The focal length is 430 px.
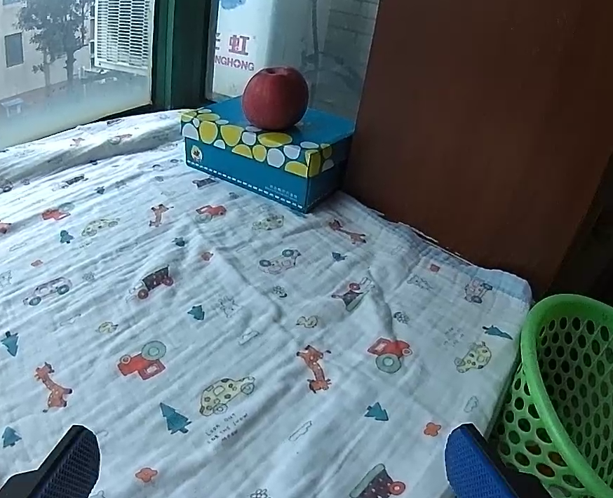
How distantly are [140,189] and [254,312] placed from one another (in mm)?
285

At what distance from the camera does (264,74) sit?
1.727ft

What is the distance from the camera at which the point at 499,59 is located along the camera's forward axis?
1.315 feet

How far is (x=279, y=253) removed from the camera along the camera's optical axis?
47.5 cm

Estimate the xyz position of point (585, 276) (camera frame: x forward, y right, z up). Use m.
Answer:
(0.711, 0.542, -0.033)

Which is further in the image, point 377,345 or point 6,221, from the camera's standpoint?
point 6,221

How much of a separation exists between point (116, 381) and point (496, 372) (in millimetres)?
332

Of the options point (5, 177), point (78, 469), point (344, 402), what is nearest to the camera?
point (78, 469)

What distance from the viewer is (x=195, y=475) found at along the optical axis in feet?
0.83

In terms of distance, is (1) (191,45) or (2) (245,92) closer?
(2) (245,92)

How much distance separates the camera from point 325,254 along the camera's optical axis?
0.49m

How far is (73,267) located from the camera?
41.0 cm

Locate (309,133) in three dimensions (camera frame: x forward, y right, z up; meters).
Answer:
(0.551, 0.006, 0.151)

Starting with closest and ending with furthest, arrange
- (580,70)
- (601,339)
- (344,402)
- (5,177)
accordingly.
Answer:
(344,402)
(580,70)
(601,339)
(5,177)

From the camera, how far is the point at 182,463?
25.8 cm

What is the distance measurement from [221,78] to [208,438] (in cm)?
98.4

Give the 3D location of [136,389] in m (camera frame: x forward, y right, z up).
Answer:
(0.303, -0.132, -0.107)

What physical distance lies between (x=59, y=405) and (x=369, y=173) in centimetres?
44.6

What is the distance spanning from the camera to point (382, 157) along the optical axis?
537 mm

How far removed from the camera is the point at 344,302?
0.42 metres

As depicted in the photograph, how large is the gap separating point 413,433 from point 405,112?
1.186 ft

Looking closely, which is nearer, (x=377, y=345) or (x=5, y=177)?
(x=377, y=345)

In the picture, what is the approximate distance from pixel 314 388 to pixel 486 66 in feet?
1.23
